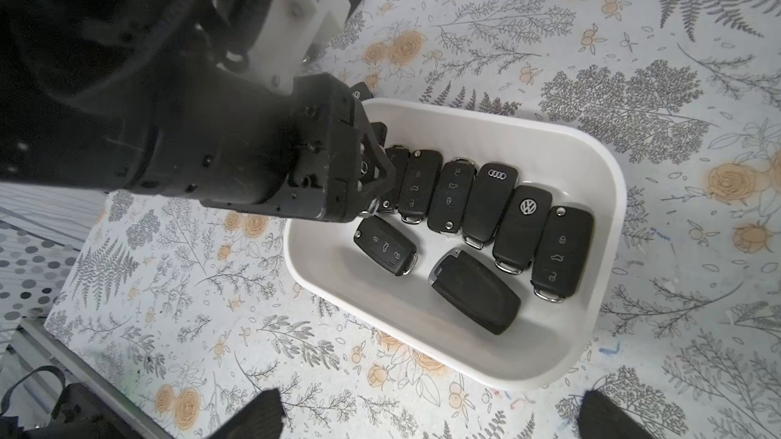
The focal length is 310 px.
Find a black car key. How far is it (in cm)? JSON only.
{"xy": [524, 219], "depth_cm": 24.7}
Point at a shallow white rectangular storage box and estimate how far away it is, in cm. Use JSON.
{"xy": [560, 160], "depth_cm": 22.9}
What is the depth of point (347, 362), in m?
0.287
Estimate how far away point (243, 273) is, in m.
0.363
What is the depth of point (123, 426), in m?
0.353
